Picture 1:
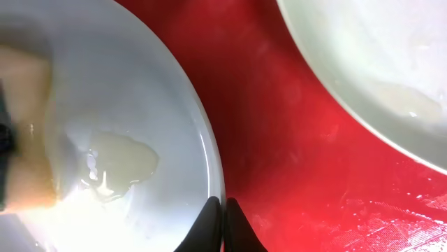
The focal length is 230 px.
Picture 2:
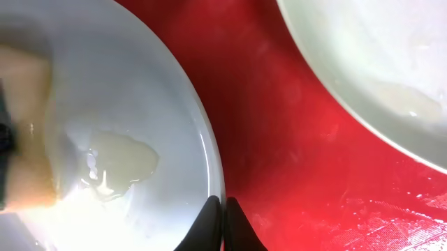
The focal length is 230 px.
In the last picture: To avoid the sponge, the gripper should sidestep right.
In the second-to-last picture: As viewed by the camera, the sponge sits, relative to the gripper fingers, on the left.
